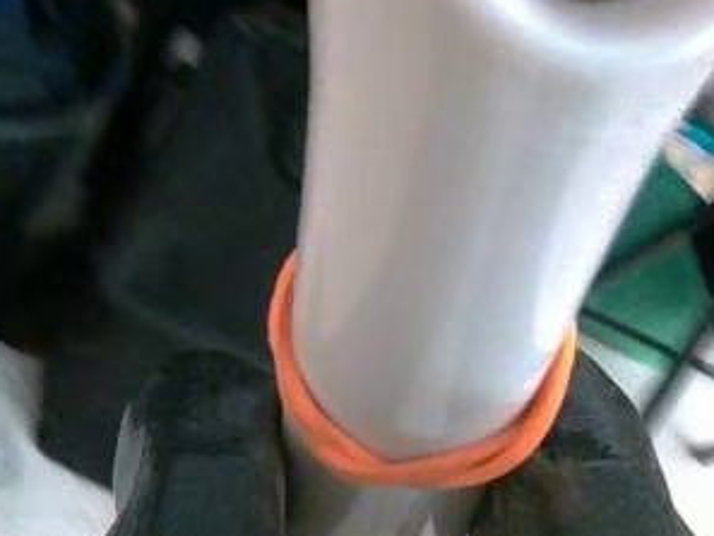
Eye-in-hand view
depth at the point at <116, 18>: 86.0 cm
distance camera to the point at <688, 224>: 97.5 cm
range delta the point at <87, 224> minus the point at <342, 405>: 88.1 cm
